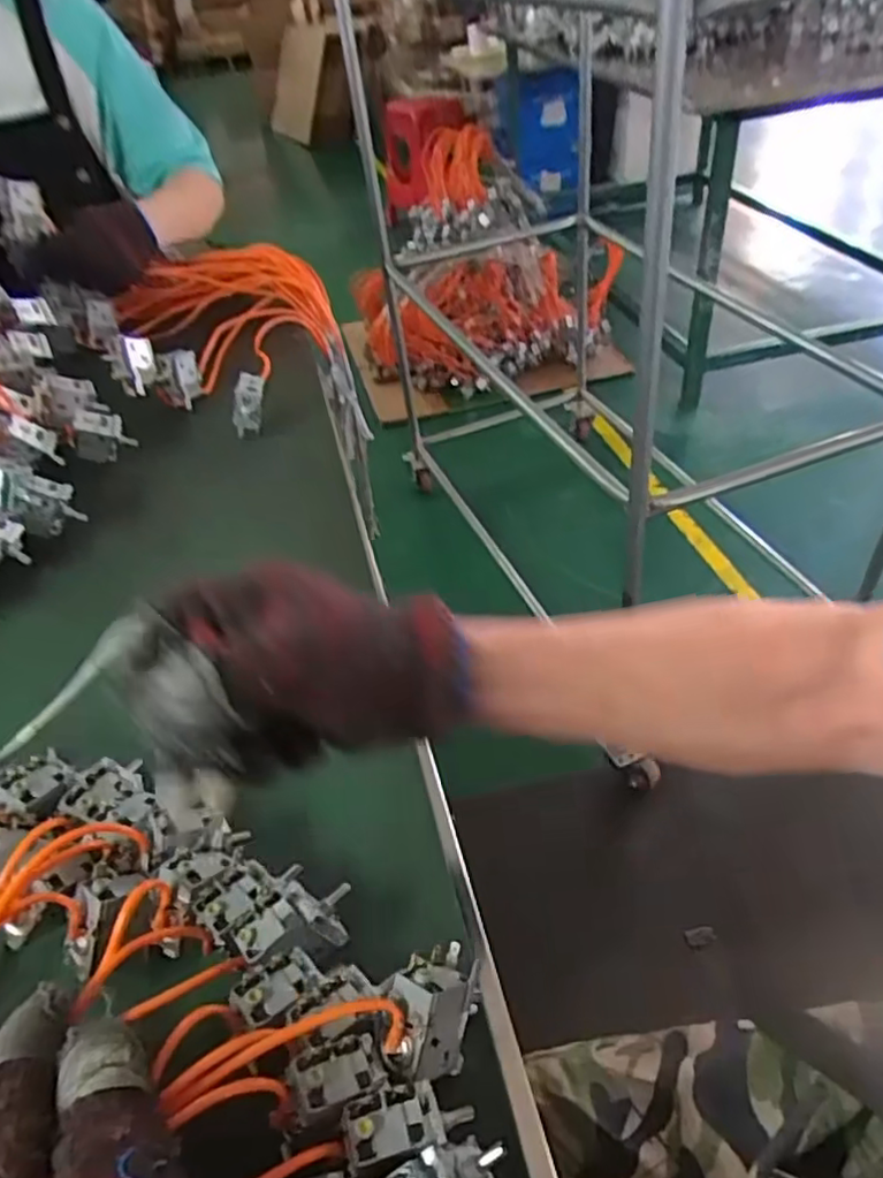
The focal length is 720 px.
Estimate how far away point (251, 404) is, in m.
0.718
